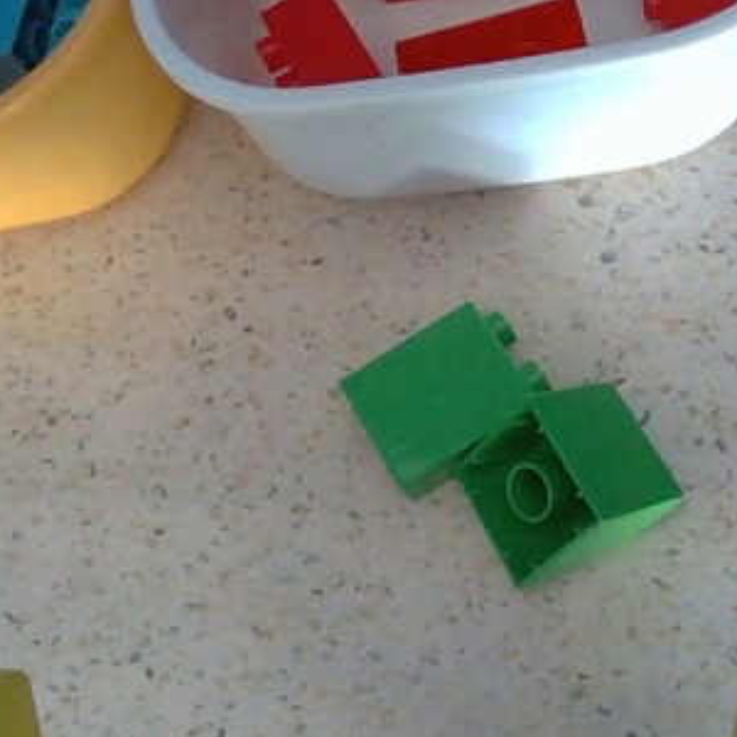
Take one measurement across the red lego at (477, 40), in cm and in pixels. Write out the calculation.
True span ~ 4.8 cm
Endpoints: (396, 57), (582, 20)
Apparent span = sqrt((582 - 396)**2 + (57 - 20)**2) = 190 px
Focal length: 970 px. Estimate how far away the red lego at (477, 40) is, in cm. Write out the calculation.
Distance = focal length * true span / apparent span = 970 * 4.8 / 190 = 24.5 cm
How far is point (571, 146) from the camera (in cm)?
22.6
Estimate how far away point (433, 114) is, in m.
0.208
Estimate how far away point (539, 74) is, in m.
0.192
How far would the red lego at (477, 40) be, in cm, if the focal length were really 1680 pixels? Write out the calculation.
Distance = focal length * true span / apparent span = 1680 * 4.8 / 190 = 42.4 cm
